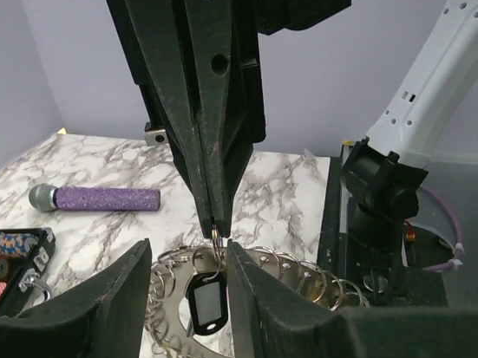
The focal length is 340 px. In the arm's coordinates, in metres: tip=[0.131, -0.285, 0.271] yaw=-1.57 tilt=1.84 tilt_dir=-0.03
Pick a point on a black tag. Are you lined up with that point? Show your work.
Black tag: at (206, 290)
Spot straight below the gripper: below the picture
Gap right in the picture ≈ 0.004 m
Gap up in the picture ≈ 0.013 m
Picture right, in the arm's axes = (cos(yaw), sin(yaw)) = (cos(-1.57), sin(-1.57)) = (0.001, -1.000)
Picture up, in the arm's axes = (-sin(yaw), cos(yaw)) = (1.000, 0.001)
Move = gap right × picture right + gap up × picture up = 0.004 × (0.001, -1.000) + 0.013 × (1.000, 0.001) = (0.013, -0.004) m
New position = tip + move = (0.131, -0.285) + (0.013, -0.004) = (0.144, -0.289) m
Distance to move = √(0.013² + (-0.004)²) = 0.014 m
Lined up (within 0.02 m)? 0.014 < 0.02, so yes
